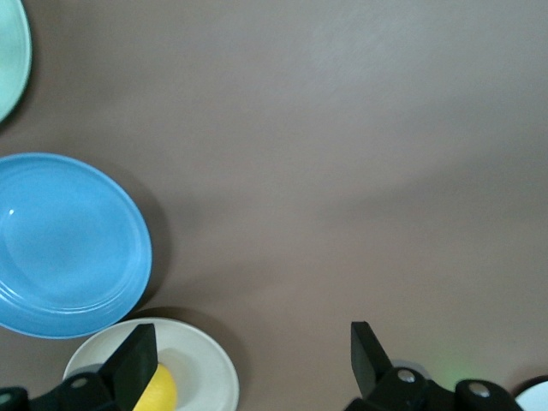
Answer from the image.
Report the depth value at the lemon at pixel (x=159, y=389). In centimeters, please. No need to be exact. 37
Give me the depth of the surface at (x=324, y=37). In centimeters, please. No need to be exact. 34
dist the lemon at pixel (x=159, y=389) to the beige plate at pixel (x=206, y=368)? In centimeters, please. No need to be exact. 6
